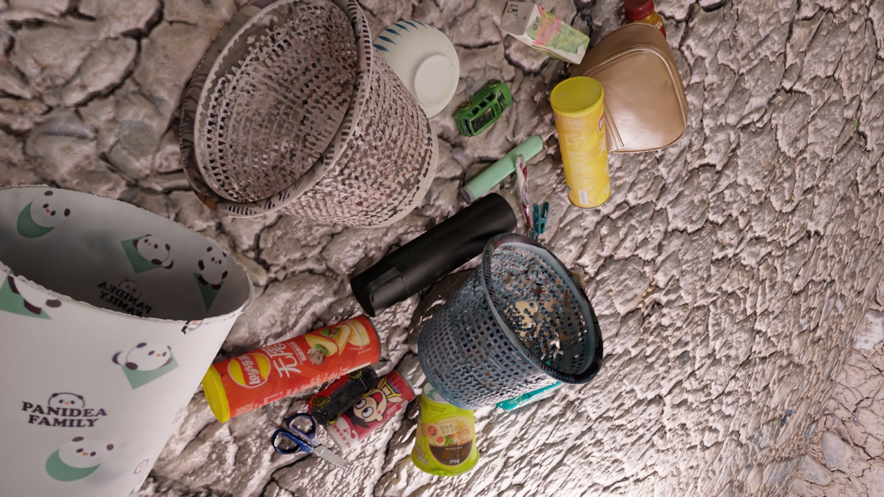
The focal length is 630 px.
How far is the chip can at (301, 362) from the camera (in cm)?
79.8
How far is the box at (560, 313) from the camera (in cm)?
109.9
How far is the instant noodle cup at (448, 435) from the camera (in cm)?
100.7
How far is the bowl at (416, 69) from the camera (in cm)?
74.3
